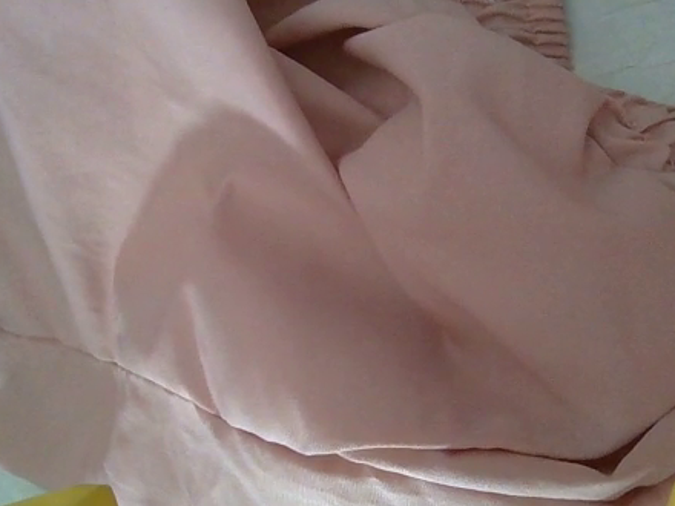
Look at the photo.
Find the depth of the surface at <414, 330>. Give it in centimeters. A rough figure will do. About 15 cm.
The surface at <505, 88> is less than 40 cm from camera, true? Yes
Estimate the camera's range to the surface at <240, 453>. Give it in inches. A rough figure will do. The camera is 8 in from the surface at <240, 453>.
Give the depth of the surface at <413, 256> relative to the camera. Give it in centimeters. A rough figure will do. It's roughly 15 cm from the lens.
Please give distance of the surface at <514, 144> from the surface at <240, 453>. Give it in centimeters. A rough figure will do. Roughly 13 cm in a straight line.
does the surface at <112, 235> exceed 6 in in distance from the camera Yes
